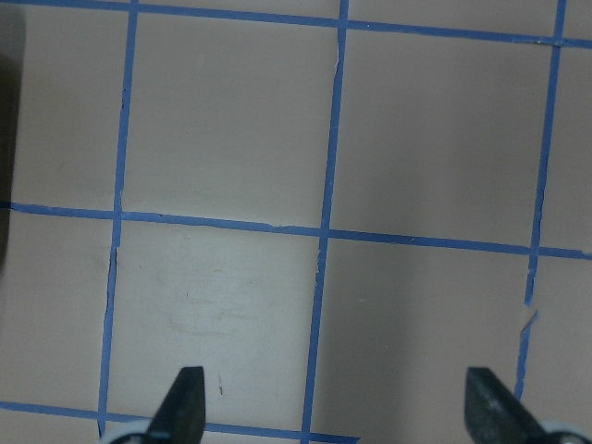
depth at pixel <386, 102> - 48.9 cm
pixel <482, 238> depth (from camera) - 49.2 cm
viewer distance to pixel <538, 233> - 49.0 cm
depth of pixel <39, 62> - 49.4 cm
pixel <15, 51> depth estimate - 49.4 cm
